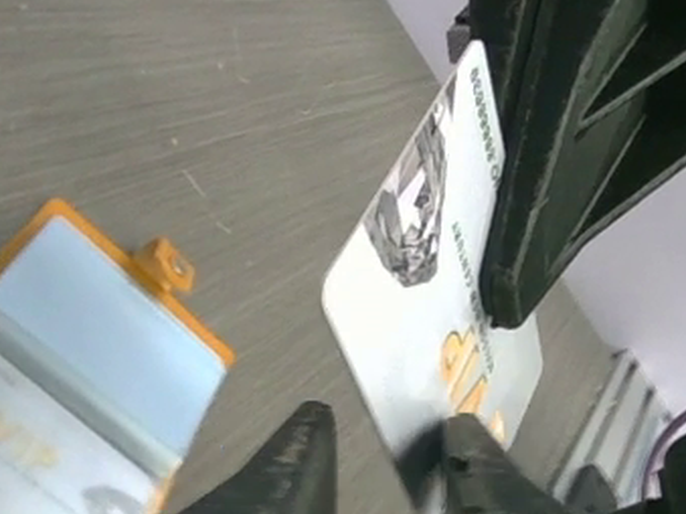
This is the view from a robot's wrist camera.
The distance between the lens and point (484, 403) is 15.8cm.
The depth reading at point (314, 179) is 53.9cm.
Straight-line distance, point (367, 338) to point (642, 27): 10.4cm.
